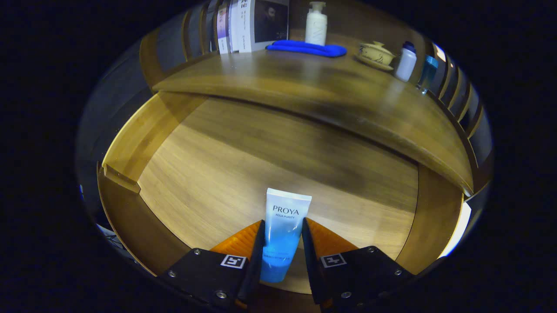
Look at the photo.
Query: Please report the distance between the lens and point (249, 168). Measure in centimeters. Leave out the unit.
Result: 18.9
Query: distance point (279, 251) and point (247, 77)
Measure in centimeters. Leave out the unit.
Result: 19.4
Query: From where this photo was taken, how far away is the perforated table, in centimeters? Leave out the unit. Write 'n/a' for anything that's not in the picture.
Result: n/a
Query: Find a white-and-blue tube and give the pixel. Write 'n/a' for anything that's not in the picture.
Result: (283, 235)
